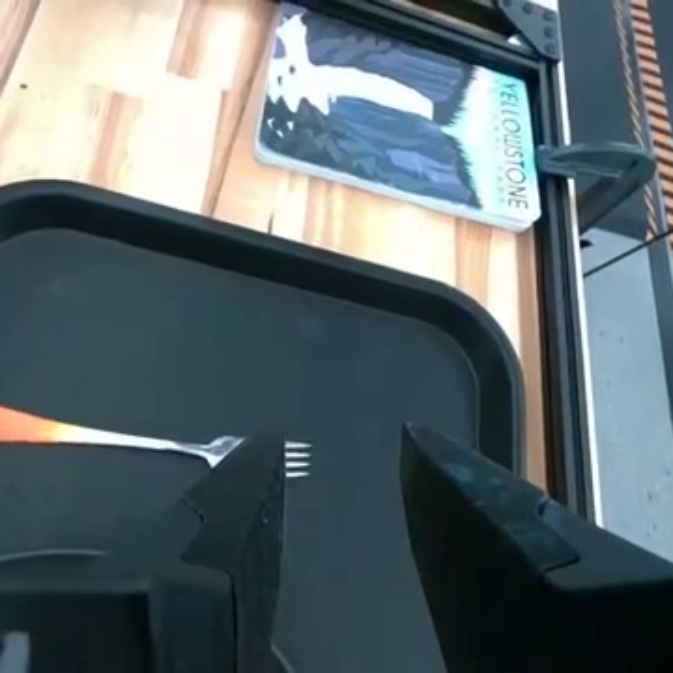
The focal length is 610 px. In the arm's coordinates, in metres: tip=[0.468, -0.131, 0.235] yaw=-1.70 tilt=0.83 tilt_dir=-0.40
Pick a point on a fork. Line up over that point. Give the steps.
Fork: pixel (4, 427)
Spot straight below the gripper: (187, 557)
Gap right in the picture ≈ -0.099 m
Gap up in the picture ≈ 0.061 m
Picture right, in the arm's axes = (cos(yaw), sin(yaw)) = (cos(-1.70), sin(-1.70)) = (-0.129, -0.992)
Picture up, in the arm's axes = (-sin(yaw), cos(yaw)) = (0.992, -0.129)
Move = gap right · picture right + gap up · picture up = -0.099 · (-0.129, -0.992) + 0.061 · (0.992, -0.129) = (0.073, 0.090) m
Goal = tip + move = (0.468, -0.131) + (0.073, 0.090) = (0.541, -0.041) m
Length of the move = √(0.073² + 0.090²) = 0.116 m
Lined up to begin with (within 0.02 m)? 0.116 ≥ 0.02, so no
